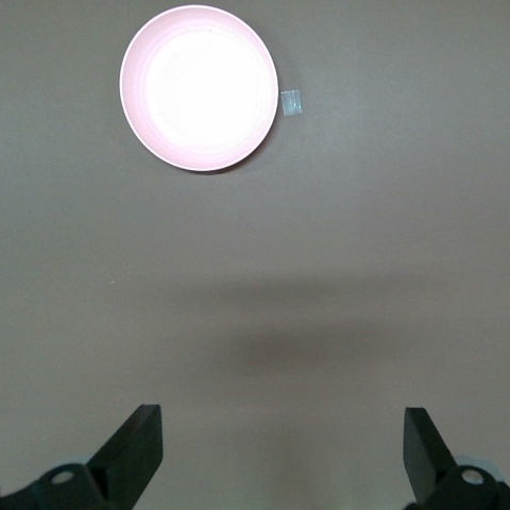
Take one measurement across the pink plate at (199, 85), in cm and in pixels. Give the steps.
True size ≈ 19.6 cm
Edge pixels: (120, 88), (277, 88)
Size in pixels = 277 - 120 = 157 px
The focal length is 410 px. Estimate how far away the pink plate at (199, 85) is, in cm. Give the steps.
Distance from the camera = focal length · true size / size in pixels = 410 · 19.6 / 157 = 51.2 cm
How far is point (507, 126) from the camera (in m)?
0.549
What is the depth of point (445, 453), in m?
0.117
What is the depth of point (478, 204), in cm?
56.6
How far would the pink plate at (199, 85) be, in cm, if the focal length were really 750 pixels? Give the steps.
Distance from the camera = focal length · true size / size in pixels = 750 · 19.6 / 157 = 93.6 cm
